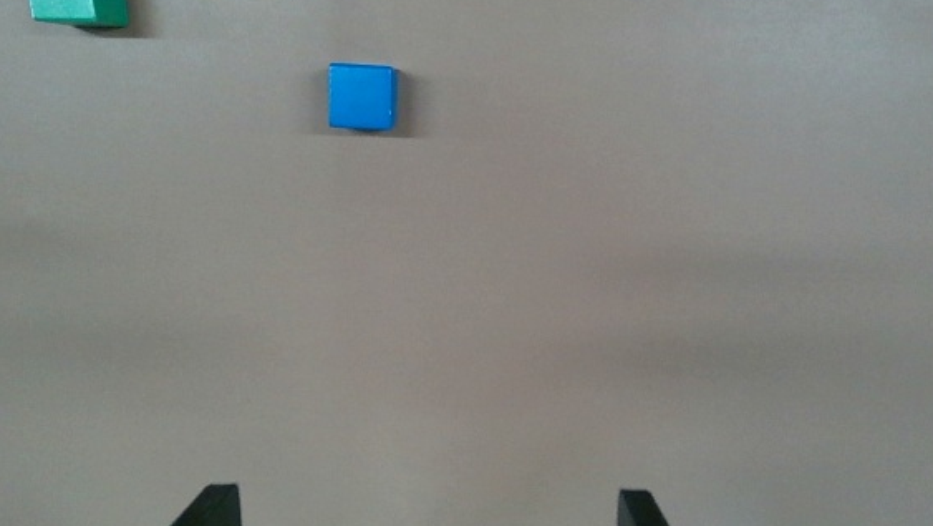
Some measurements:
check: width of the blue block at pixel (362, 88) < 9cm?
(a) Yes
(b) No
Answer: (a) Yes
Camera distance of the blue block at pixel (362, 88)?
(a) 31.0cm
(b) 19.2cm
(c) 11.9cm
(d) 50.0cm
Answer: (d) 50.0cm
